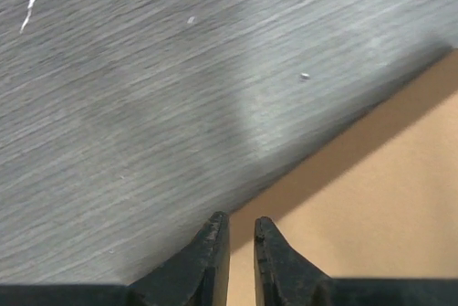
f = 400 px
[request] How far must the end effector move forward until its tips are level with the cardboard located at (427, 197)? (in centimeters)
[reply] ~2.0 cm
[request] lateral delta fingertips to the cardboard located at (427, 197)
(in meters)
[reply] Right 0.082 m
